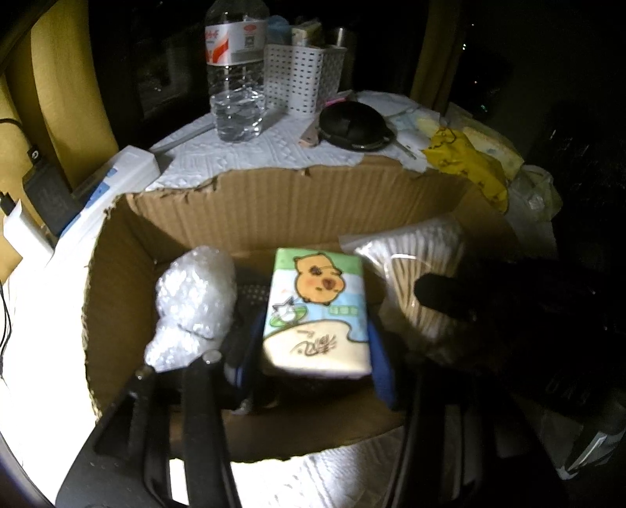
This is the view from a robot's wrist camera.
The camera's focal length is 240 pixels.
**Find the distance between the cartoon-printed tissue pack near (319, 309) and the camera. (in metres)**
I'd say 0.103m.

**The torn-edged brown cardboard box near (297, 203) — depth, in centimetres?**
Roughly 14.8cm.

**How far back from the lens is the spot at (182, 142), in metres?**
Estimated at 0.255m.

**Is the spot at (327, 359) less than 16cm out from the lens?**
yes

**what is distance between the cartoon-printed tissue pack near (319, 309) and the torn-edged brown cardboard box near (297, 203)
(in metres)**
Estimated: 0.072m.

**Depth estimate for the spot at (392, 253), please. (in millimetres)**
The camera is 132mm from the spot at (392, 253).

